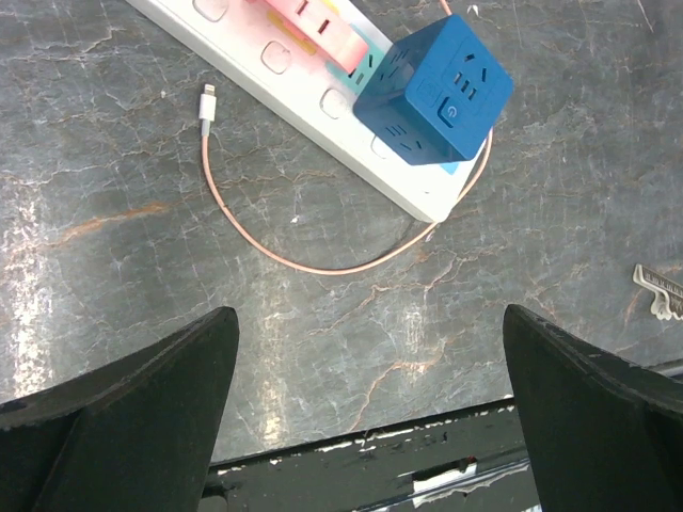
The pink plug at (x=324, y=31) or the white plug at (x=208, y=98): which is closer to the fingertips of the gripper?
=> The pink plug
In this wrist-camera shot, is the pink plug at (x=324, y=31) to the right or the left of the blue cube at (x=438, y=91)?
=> Left
